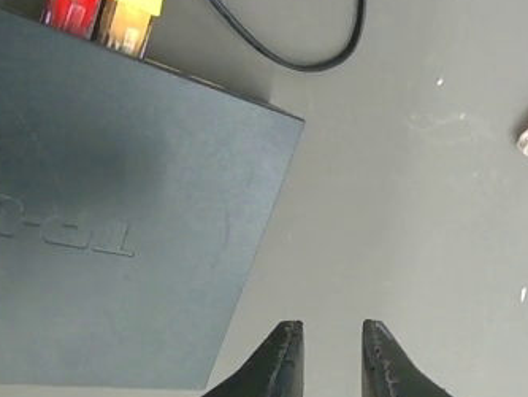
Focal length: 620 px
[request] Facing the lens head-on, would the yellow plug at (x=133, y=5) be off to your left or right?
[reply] Right
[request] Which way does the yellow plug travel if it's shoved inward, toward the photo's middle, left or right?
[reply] Right
